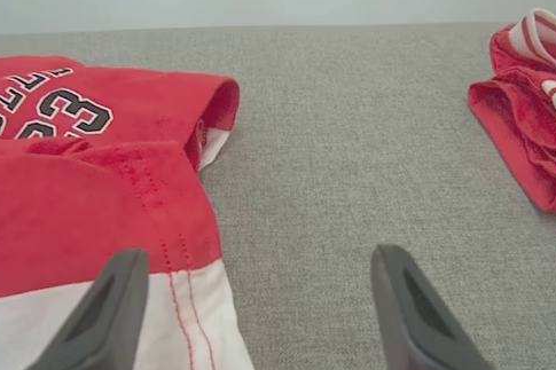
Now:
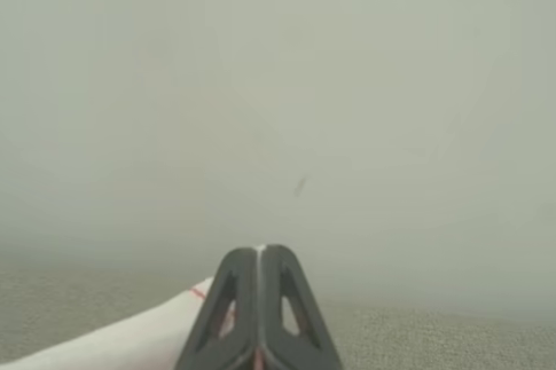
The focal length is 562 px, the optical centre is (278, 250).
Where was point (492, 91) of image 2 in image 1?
out of view
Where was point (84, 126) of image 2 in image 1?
out of view
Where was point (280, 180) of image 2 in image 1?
out of view
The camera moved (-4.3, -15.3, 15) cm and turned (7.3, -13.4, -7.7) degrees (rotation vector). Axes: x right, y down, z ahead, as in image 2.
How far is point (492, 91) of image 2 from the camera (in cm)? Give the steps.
Match in image 1: out of view, so can't triangulate
Estimated depth ≈ 37.3 cm
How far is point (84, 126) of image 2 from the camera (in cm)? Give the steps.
Match in image 1: out of view, so can't triangulate
Estimated depth ≈ 46.2 cm
